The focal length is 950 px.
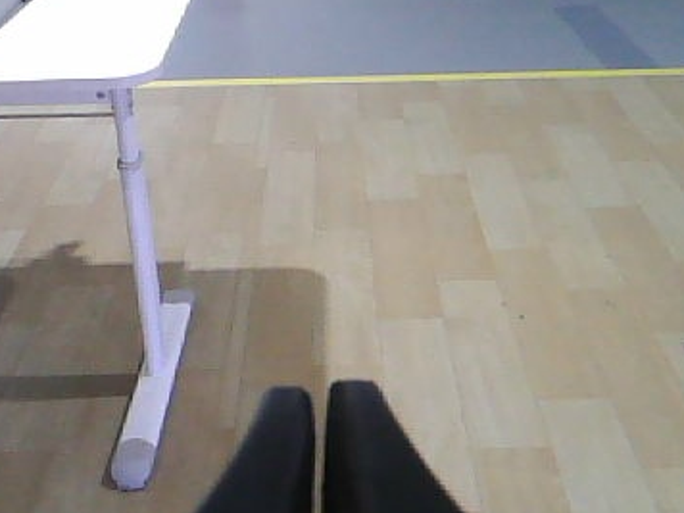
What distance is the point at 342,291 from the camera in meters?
1.86

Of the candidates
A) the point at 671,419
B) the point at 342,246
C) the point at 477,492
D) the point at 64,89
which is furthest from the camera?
the point at 342,246

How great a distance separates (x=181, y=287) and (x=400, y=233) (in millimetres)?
497

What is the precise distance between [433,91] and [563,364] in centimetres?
139.5

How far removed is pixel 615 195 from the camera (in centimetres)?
221.9

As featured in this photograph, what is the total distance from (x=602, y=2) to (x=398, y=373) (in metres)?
2.53

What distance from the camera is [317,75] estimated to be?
300.0cm

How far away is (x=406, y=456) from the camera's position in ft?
0.31

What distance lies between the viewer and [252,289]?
187.6 centimetres

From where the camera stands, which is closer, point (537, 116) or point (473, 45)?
point (537, 116)

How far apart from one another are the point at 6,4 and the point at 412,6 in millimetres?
2596

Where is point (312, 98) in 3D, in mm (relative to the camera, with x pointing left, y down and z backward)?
(88, -469, -2803)

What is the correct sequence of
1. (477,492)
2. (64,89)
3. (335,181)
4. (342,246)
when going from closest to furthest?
(64,89)
(477,492)
(342,246)
(335,181)

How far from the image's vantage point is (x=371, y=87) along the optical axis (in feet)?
9.52

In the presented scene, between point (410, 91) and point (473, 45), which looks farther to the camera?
point (473, 45)

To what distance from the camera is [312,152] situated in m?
2.45

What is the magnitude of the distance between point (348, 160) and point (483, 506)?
4.022 ft

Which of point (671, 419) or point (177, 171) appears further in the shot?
point (177, 171)

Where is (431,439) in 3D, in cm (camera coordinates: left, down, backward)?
(-13.7, 28.1, -147.9)

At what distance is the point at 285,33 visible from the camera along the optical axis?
3.38 m

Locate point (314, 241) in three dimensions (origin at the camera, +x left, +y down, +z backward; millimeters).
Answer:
(60, -32, -2041)

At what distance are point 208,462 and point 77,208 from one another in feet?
3.15

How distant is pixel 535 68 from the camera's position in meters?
3.03
